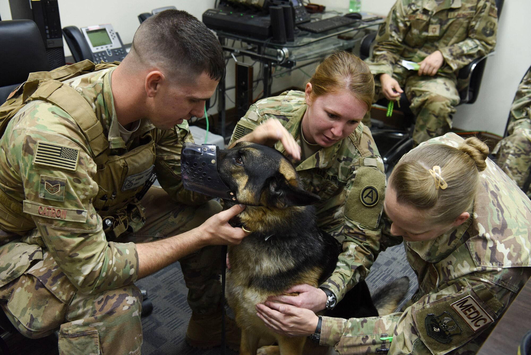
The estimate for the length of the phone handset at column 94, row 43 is 0.3 m.
